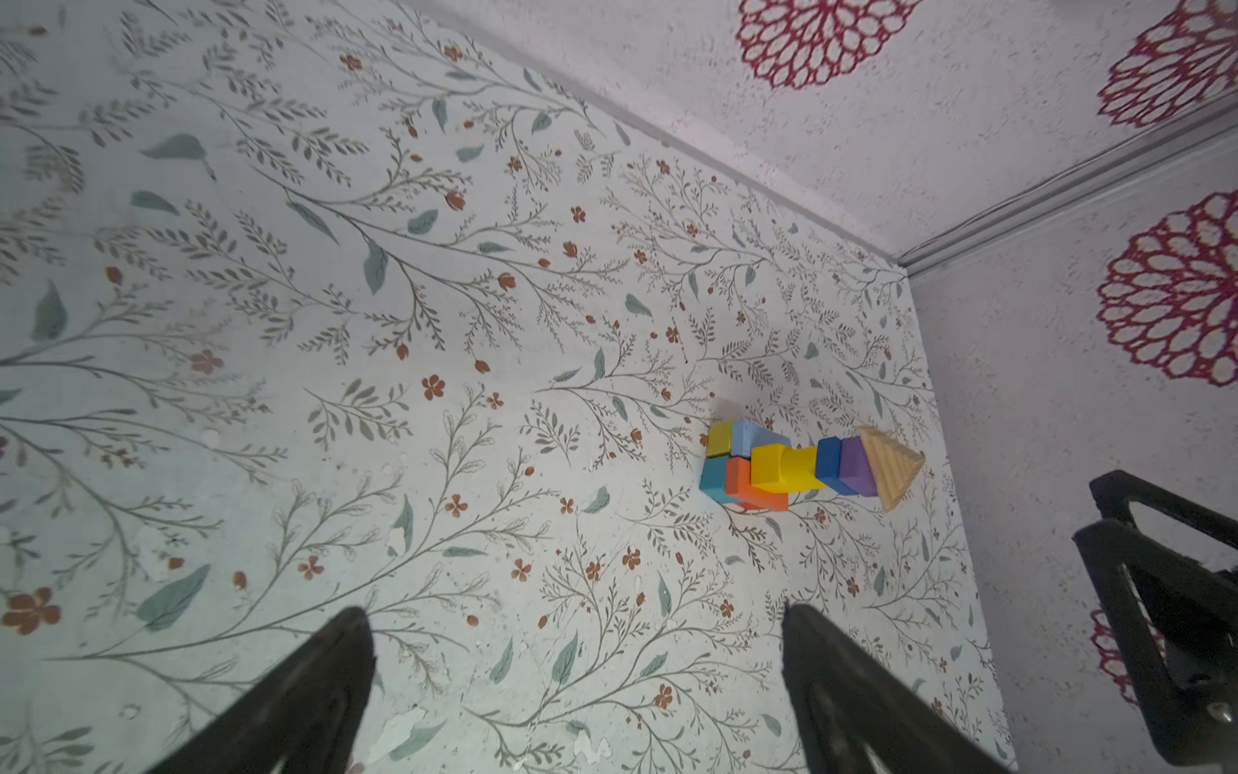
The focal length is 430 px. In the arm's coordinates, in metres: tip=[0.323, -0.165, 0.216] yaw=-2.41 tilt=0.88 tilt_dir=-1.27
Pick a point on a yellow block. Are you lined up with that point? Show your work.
Yellow block: pixel (784, 469)
Where the gripper would land if lowered vertically: (424, 569)
Gap right in the image ≈ 0.254 m
Gap up in the image ≈ 0.064 m
Image right, in the arm's axes = (cos(yaw), sin(yaw)) = (cos(-2.41), sin(-2.41)) = (-0.744, -0.668)
Image up, in the arm's axes = (-sin(yaw), cos(yaw)) = (0.668, -0.744)
Move = gap right × image right + gap up × image up = 0.254 × (-0.744, -0.668) + 0.064 × (0.668, -0.744) = (-0.146, -0.217) m
Goal = tip + move = (0.323, -0.165) + (-0.146, -0.217) = (0.177, -0.382) m
Distance to move = √((-0.146)² + (-0.217)²) = 0.262 m
Lined up (within 0.02 m)? 0.262 ≥ 0.02, so no
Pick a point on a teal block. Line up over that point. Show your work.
Teal block: pixel (716, 466)
Where the gripper would land if lowered vertically: (424, 569)
Gap right in the image ≈ 0.242 m
Gap up in the image ≈ 0.073 m
Image right, in the arm's axes = (cos(yaw), sin(yaw)) = (cos(-2.41), sin(-2.41)) = (-0.744, -0.668)
Image up, in the arm's axes = (-sin(yaw), cos(yaw)) = (0.668, -0.744)
Move = gap right × image right + gap up × image up = 0.242 × (-0.744, -0.668) + 0.073 × (0.668, -0.744) = (-0.131, -0.216) m
Goal = tip + move = (0.323, -0.165) + (-0.131, -0.216) = (0.192, -0.381) m
Distance to move = √((-0.131)² + (-0.216)²) = 0.253 m
Lined up already (within 0.02 m)? 0.253 ≥ 0.02, so no
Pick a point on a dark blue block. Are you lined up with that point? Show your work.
Dark blue block: pixel (832, 444)
Where the gripper would land if lowered vertically: (424, 569)
Gap right in the image ≈ 0.259 m
Gap up in the image ≈ 0.076 m
Image right, in the arm's axes = (cos(yaw), sin(yaw)) = (cos(-2.41), sin(-2.41)) = (-0.744, -0.668)
Image up, in the arm's axes = (-sin(yaw), cos(yaw)) = (0.668, -0.744)
Move = gap right × image right + gap up × image up = 0.259 × (-0.744, -0.668) + 0.076 × (0.668, -0.744) = (-0.142, -0.230) m
Goal = tip + move = (0.323, -0.165) + (-0.142, -0.230) = (0.181, -0.395) m
Distance to move = √((-0.142)² + (-0.230)²) = 0.270 m
Lined up (within 0.02 m)? 0.270 ≥ 0.02, so no
